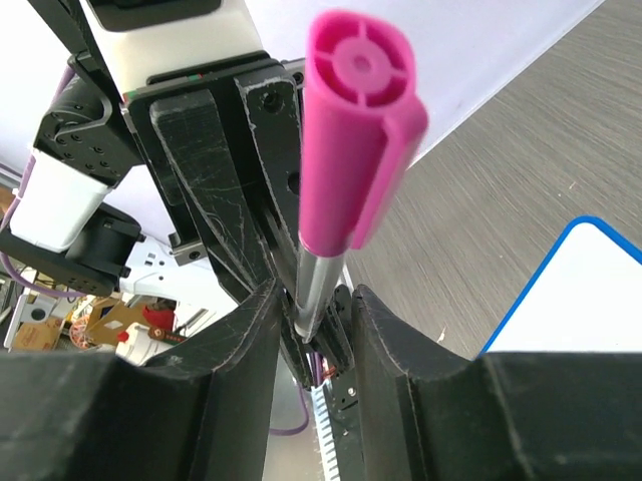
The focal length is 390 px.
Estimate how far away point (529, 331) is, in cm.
35.4
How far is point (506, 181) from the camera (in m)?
0.541
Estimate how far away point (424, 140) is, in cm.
70.8
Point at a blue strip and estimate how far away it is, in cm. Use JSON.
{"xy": [585, 219], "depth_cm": 30.3}
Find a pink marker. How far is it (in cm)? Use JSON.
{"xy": [364, 114], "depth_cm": 4.1}
